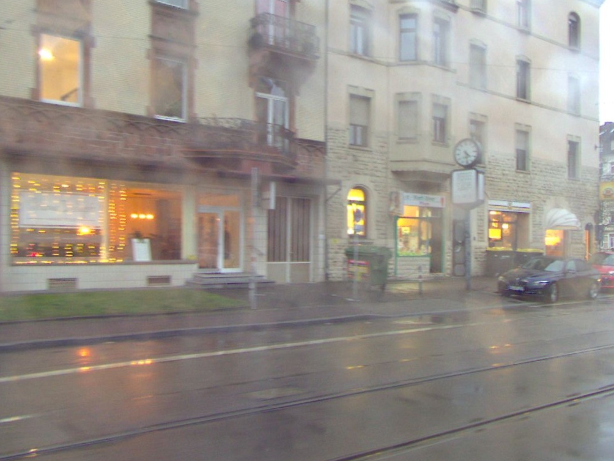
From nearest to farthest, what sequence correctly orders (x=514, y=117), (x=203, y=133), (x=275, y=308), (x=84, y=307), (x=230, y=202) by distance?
(x=84, y=307) < (x=275, y=308) < (x=203, y=133) < (x=230, y=202) < (x=514, y=117)

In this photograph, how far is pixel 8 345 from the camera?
889cm

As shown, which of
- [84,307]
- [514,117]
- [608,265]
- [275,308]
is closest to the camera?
[84,307]

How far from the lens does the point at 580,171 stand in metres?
35.5

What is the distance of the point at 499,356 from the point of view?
28.3ft

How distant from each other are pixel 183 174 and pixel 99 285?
170 inches

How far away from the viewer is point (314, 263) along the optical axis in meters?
22.7

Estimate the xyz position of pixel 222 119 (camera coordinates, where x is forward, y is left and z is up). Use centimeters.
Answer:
(2010, 284, 358)

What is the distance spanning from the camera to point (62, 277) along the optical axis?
1657 centimetres

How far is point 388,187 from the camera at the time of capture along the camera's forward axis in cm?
2508

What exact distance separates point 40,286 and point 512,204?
2319cm

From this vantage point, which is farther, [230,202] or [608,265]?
[608,265]

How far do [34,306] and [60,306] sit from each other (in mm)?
498

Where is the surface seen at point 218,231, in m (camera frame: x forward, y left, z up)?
(20.62, 3.05, -0.01)

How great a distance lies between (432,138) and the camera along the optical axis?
25653 mm

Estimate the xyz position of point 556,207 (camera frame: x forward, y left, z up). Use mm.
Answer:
(32933, -13147, 1183)

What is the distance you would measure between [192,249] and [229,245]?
236 centimetres

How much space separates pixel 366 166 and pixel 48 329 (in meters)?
16.4

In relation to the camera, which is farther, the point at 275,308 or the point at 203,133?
the point at 203,133

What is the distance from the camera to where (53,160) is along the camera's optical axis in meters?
16.4

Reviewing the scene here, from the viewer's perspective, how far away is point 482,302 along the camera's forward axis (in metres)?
18.4

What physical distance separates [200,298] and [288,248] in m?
8.59
